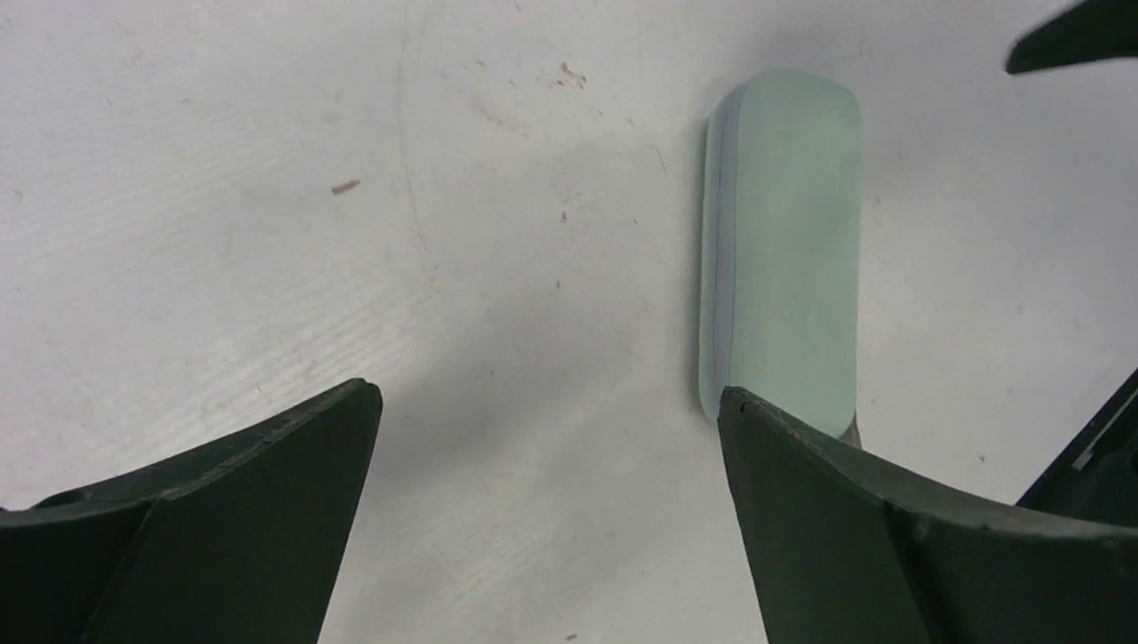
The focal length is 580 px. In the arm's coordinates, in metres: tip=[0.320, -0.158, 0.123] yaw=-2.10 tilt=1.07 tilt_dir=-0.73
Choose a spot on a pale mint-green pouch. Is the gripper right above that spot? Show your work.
Pale mint-green pouch: at (784, 130)
Where the gripper would land: (469, 404)
Gap right in the image ≈ 0.146 m
Gap up in the image ≈ 0.135 m
Image right, in the arm's axes = (cos(yaw), sin(yaw)) = (cos(-2.10), sin(-2.10)) = (-0.505, -0.863)
Image up, in the arm's axes = (-sin(yaw), cos(yaw)) = (0.863, -0.505)
Move = gap right × image right + gap up × image up = 0.146 × (-0.505, -0.863) + 0.135 × (0.863, -0.505) = (0.043, -0.194) m
Target = tip + move = (0.320, -0.158) + (0.043, -0.194) = (0.363, -0.352) m
Length of the move = √(0.043² + (-0.194)²) = 0.199 m
Lined up (within 0.02 m)? 0.199 ≥ 0.02, so no
